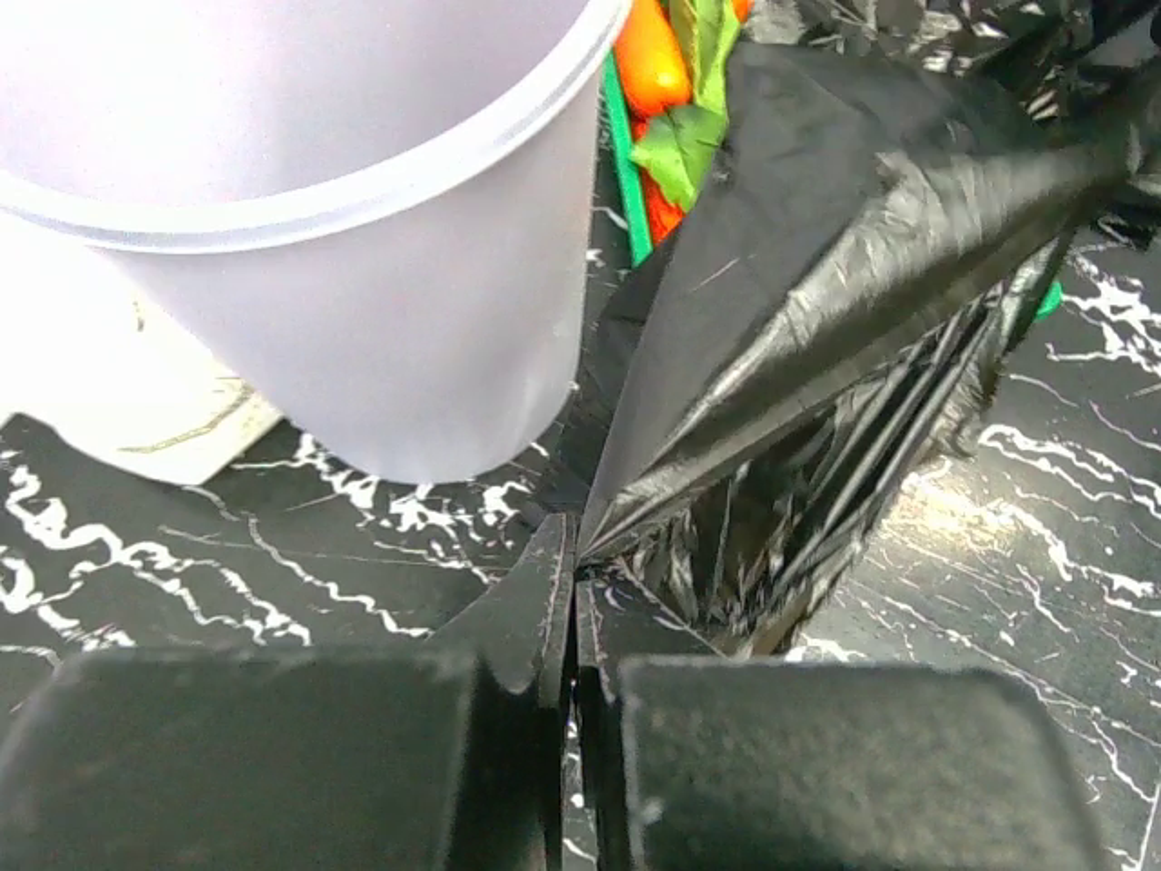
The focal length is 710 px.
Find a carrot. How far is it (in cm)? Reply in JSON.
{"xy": [650, 64], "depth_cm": 47.3}
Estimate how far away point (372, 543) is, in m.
0.43
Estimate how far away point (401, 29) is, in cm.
37.6
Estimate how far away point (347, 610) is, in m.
0.41
